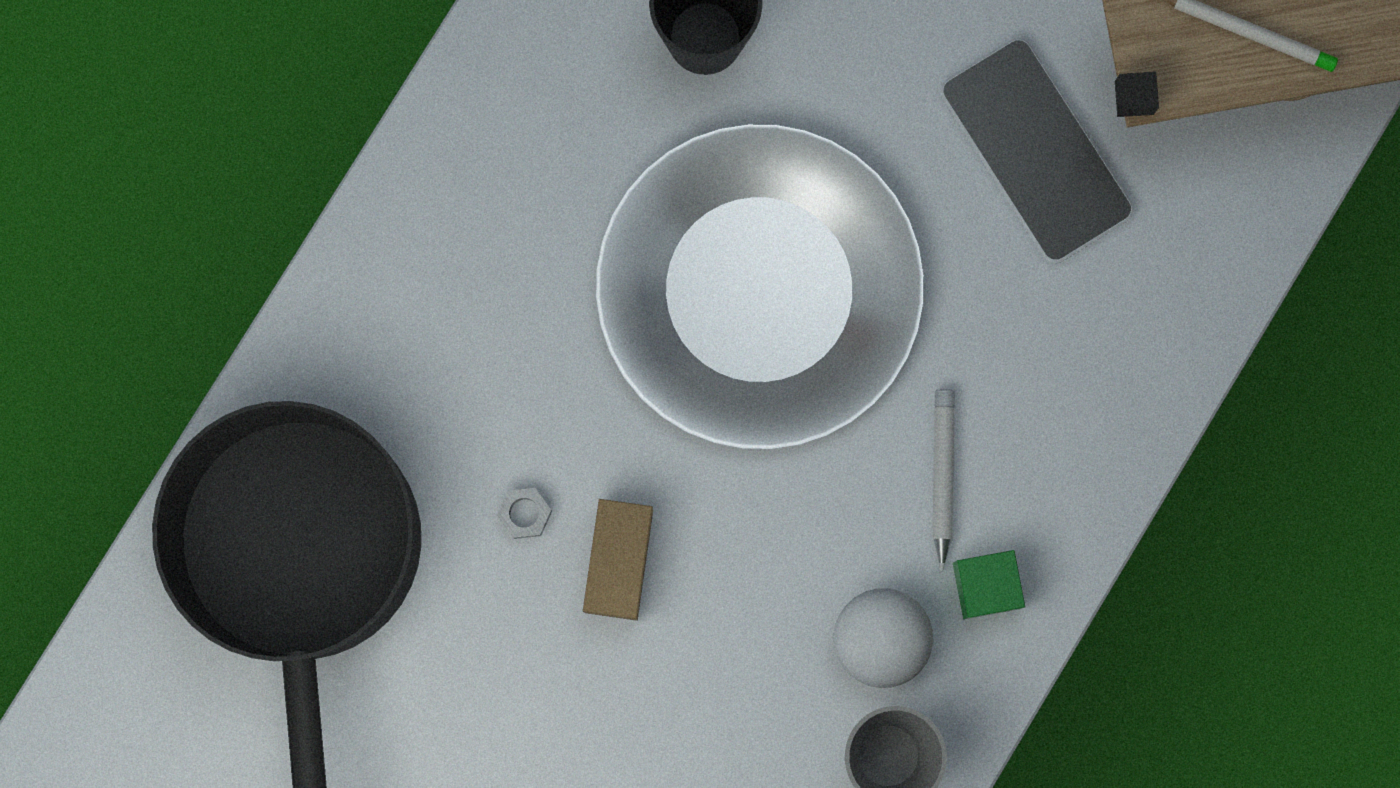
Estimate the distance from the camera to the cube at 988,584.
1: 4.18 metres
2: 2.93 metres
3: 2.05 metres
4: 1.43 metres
3
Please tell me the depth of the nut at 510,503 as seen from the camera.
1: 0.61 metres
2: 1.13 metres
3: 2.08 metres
3
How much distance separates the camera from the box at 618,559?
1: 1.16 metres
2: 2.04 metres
2
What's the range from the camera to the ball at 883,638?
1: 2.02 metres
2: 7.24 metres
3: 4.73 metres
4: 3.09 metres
1
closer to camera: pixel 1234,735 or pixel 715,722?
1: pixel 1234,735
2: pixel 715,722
2
